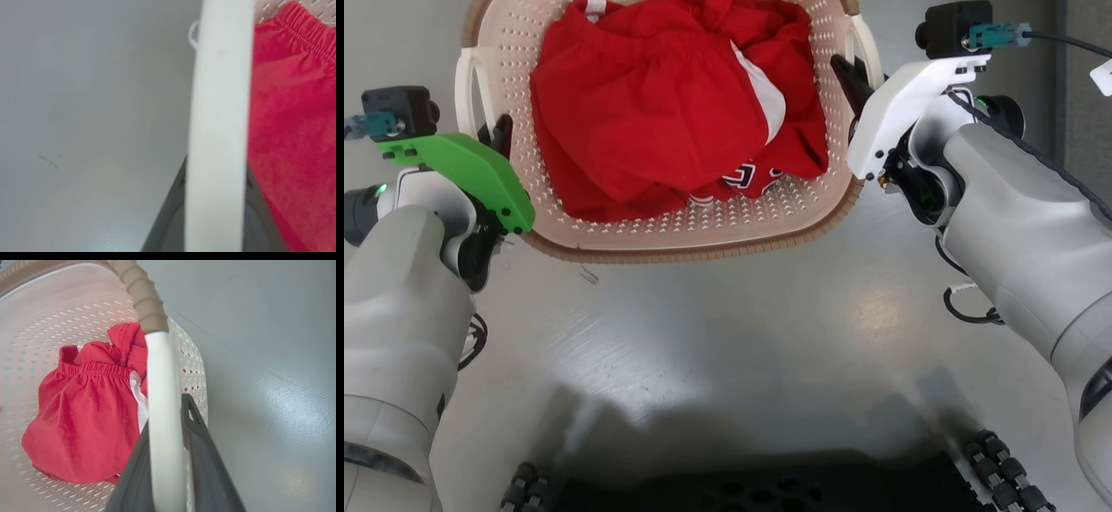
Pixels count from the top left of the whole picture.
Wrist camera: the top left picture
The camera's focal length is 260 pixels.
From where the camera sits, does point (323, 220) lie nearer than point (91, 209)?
yes
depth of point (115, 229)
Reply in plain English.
Estimated at 213mm.
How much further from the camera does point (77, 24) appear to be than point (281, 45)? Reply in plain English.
Looks like 57mm.
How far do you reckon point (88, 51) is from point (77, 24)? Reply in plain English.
~20mm
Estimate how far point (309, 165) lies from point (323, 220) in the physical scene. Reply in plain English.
The distance is about 28mm.
